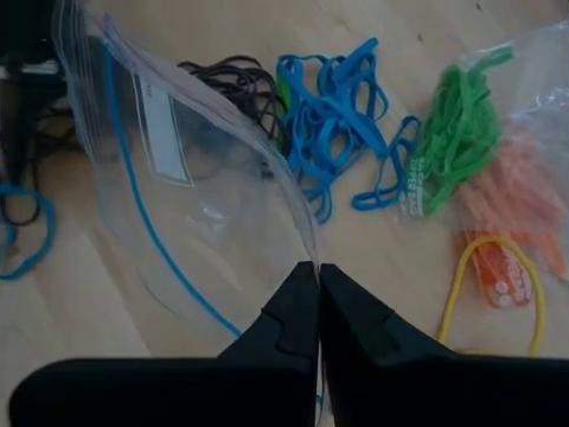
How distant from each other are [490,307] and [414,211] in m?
0.09

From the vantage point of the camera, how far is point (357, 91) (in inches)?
12.32

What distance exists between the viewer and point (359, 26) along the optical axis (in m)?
0.33

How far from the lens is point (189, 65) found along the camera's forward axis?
0.30 metres

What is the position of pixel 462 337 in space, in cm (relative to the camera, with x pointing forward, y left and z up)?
(27.8, -12.8, -8.9)

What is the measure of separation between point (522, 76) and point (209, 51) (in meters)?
0.23

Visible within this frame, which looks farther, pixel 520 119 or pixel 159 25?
pixel 159 25

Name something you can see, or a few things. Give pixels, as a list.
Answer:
- empty clear zip bag [191, 178]

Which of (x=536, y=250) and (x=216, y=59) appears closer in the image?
(x=536, y=250)

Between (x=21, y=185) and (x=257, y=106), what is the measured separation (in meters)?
0.18

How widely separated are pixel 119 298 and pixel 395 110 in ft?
0.83

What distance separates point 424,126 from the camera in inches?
11.34

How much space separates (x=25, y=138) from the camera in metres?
0.24

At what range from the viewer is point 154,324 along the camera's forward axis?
0.825 ft

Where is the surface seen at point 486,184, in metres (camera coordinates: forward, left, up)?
(0.277, -0.144, 0.021)

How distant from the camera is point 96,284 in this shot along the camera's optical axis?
0.25 meters

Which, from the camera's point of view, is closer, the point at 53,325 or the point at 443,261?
the point at 53,325

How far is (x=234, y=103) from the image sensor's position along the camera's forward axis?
0.945 ft
